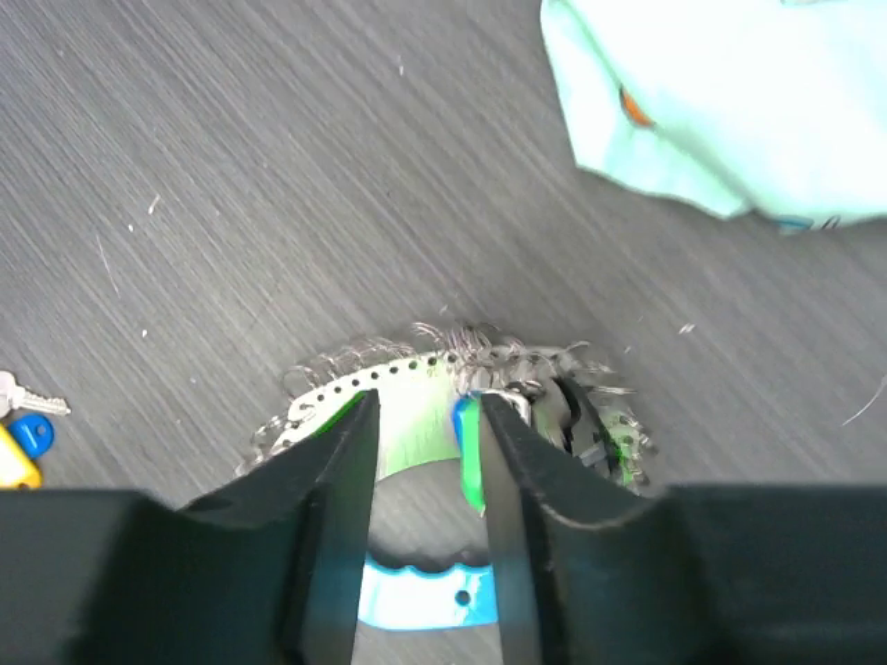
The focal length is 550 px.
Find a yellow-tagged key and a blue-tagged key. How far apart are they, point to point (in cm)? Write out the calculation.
Yellow-tagged key: at (20, 474), depth ≈ 28.1 cm
Blue-tagged key: at (32, 430), depth ≈ 28.4 cm
Offset across the image ≈ 2.3 cm
Depth offset = 28.4 − 28.1 = 0.3 cm
Distance = √(offset across the image² + depth offset²) = √(2.3² + 0.3²) = 2.3 cm
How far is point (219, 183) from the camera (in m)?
0.278
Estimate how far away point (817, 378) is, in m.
0.242
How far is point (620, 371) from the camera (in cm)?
25.2
